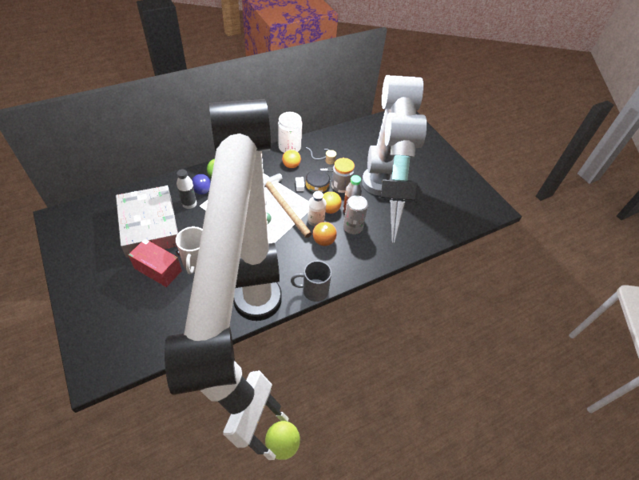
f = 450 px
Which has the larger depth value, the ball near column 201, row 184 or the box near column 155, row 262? the ball
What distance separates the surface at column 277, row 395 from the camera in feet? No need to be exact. 7 feet
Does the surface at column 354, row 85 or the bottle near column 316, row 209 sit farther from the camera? the surface at column 354, row 85
